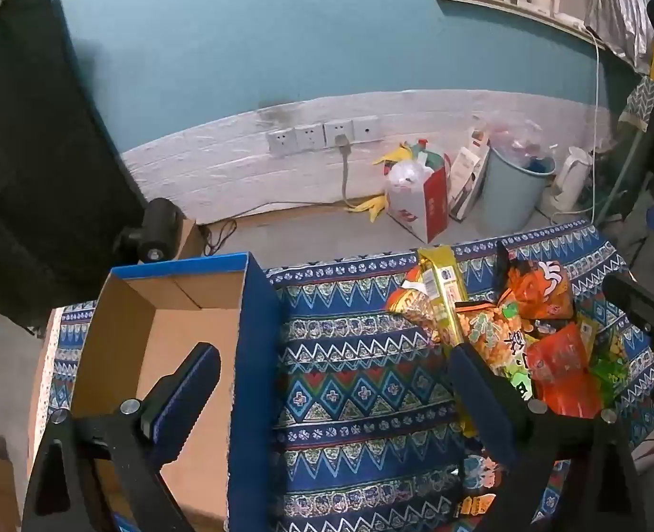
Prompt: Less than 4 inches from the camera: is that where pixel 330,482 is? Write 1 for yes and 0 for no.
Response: 0

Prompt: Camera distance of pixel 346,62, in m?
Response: 0.637

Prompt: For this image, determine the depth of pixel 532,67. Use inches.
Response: 23.8

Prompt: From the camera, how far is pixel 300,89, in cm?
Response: 69.0

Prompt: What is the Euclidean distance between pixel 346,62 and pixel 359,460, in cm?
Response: 83.7

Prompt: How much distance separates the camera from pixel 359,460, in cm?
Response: 25.4

